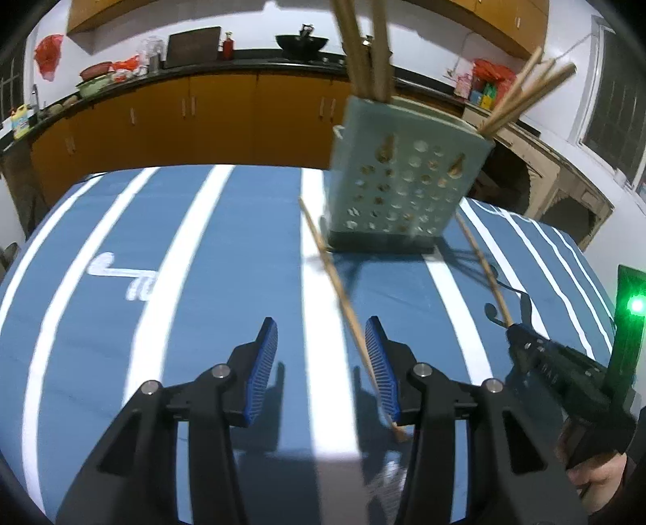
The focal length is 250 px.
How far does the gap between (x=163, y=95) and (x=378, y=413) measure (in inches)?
62.12

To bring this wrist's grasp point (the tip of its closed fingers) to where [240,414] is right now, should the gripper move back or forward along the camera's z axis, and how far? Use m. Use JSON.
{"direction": "back", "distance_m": 0.070}

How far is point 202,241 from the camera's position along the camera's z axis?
0.223 metres

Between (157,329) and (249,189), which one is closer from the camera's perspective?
(157,329)

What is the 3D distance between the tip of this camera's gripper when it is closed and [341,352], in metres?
0.050

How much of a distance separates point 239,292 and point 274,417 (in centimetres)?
10.2

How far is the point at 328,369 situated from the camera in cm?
15.9

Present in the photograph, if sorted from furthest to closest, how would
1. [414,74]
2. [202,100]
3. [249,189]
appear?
[414,74]
[202,100]
[249,189]

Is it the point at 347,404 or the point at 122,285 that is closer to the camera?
the point at 347,404

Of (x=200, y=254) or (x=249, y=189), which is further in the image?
(x=249, y=189)

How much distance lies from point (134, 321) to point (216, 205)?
162 millimetres

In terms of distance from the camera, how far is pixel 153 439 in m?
0.043

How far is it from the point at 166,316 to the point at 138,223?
140 millimetres

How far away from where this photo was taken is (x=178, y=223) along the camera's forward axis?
235 millimetres

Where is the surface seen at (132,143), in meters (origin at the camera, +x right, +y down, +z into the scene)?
(-1.195, -0.756, 1.077)

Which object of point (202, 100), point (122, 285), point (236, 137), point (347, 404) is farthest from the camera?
point (236, 137)

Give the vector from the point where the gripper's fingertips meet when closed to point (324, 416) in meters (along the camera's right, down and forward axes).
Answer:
(0.002, 0.062, 0.005)

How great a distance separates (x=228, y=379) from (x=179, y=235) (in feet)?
0.666

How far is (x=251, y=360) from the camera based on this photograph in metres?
0.084

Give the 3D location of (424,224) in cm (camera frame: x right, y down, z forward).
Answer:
(10.2, -3.8, 23.0)

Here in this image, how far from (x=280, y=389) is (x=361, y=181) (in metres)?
0.166

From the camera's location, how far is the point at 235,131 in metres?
1.173

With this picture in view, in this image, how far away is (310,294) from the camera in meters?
0.201

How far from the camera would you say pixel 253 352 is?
88mm

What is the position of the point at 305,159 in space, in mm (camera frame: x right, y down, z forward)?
(-101, -605, 1353)

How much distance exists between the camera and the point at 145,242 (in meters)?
0.209

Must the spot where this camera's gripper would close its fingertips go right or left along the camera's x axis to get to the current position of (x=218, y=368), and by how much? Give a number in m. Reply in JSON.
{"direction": "left", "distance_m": 0.036}
